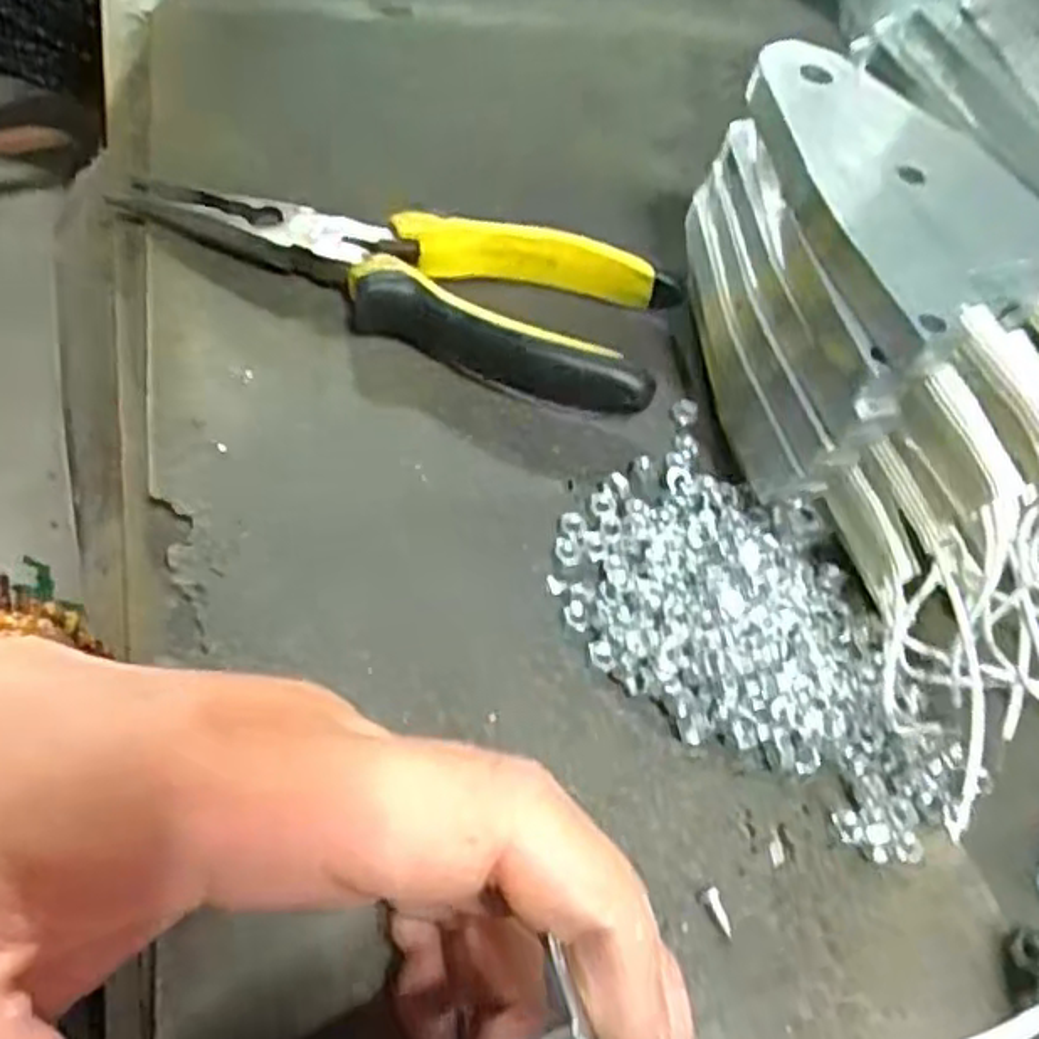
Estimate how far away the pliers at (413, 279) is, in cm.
31.8
